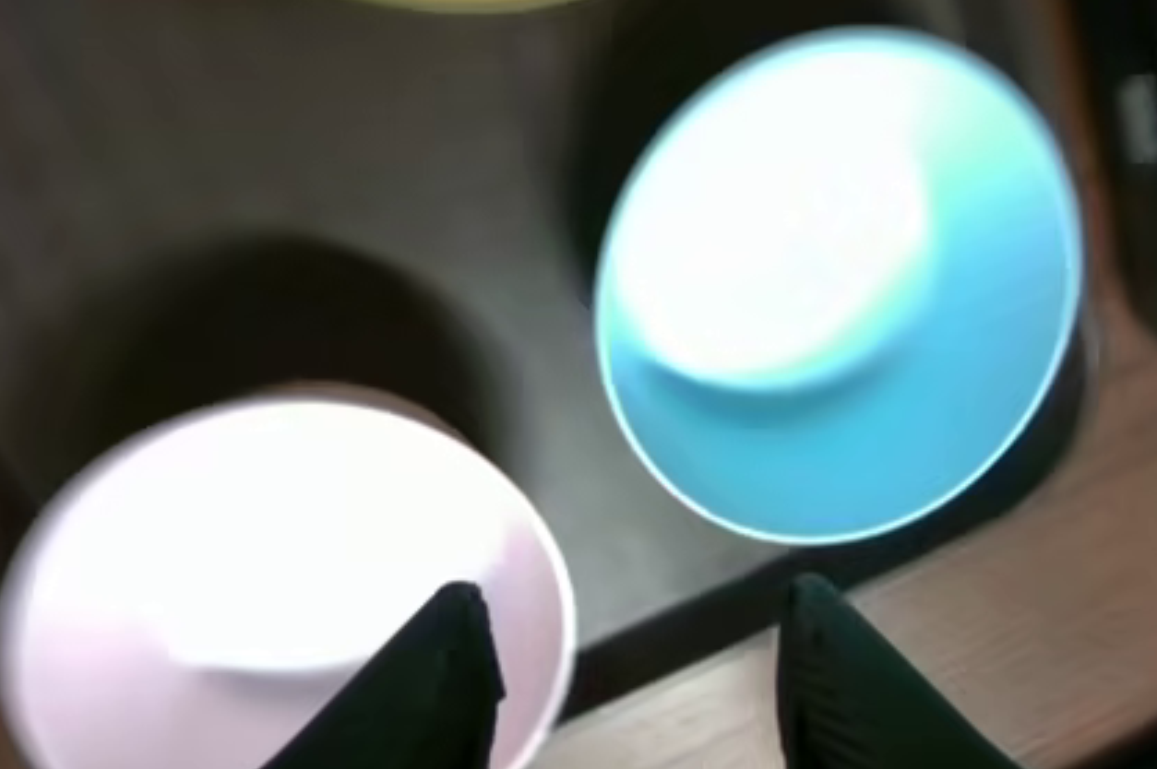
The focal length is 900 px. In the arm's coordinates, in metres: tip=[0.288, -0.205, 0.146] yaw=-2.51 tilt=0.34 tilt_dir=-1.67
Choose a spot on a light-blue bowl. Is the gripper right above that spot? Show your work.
Light-blue bowl: at (823, 408)
Where the gripper would land: (485, 322)
Gap right in the picture ≈ 0.093 m
Gap up in the picture ≈ -0.026 m
Picture right, in the arm's axes = (cos(yaw), sin(yaw)) = (cos(-2.51), sin(-2.51)) = (-0.807, -0.590)
Picture up, in the arm's axes = (-sin(yaw), cos(yaw)) = (0.590, -0.807)
Move = gap right · picture right + gap up · picture up = 0.093 · (-0.807, -0.590) + (-0.026) · (0.590, -0.807) = (-0.090, -0.034) m
Goal = tip + move = (0.288, -0.205) + (-0.090, -0.034) = (0.198, -0.239) m
Length of the move = √((-0.090)² + (-0.034)²) = 0.096 m
Lined up (within 0.02 m)? 0.096 ≥ 0.02, so no
